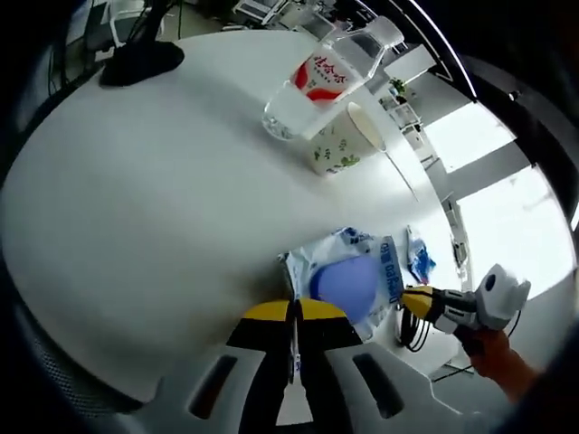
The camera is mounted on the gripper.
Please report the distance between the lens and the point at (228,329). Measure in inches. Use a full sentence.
The point at (228,329) sits 4.3 inches from the camera.
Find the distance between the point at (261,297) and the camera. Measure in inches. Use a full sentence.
The point at (261,297) lies at roughly 5.3 inches from the camera.
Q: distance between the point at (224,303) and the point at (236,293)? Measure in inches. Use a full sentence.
The distance of the point at (224,303) from the point at (236,293) is about 0.5 inches.
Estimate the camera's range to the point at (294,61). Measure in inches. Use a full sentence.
The point at (294,61) lies at roughly 13.2 inches from the camera.
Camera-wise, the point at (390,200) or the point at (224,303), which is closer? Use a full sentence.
Of the point at (390,200) and the point at (224,303), the camera is closer to the point at (224,303).
